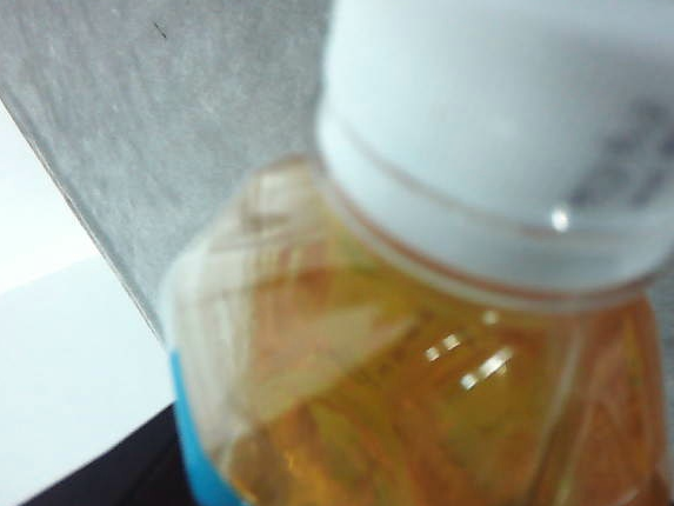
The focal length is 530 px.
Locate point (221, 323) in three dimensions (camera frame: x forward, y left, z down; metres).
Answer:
(0.151, 0.033, 0.020)

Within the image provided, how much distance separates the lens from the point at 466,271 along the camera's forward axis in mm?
235

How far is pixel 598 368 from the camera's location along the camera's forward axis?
21.2cm

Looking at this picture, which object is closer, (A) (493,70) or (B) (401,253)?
(A) (493,70)

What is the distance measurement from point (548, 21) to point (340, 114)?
118mm

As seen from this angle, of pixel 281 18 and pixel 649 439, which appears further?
pixel 281 18

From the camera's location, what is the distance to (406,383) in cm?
14.8

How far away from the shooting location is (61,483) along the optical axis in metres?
0.08

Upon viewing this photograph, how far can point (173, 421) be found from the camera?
0.314 feet

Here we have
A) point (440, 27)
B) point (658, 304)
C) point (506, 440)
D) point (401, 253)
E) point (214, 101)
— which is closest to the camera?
point (506, 440)

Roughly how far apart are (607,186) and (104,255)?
22.80 inches

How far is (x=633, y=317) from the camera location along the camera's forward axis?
0.673ft

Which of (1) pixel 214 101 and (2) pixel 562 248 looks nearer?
(2) pixel 562 248

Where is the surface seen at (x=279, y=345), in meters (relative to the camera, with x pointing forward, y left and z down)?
(0.130, 0.014, 0.023)

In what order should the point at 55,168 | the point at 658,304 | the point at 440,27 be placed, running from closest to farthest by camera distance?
the point at 658,304
the point at 440,27
the point at 55,168

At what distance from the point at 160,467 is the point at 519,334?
0.17 m

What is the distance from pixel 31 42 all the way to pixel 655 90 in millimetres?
558

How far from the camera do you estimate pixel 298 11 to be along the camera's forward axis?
26.8 centimetres

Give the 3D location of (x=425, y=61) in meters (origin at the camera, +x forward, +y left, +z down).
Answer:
(0.233, -0.038, -0.083)

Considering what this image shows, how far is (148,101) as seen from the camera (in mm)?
411

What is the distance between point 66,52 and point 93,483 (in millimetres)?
496

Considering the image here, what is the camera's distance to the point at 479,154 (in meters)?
0.23

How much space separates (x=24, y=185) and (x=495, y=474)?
2.464ft
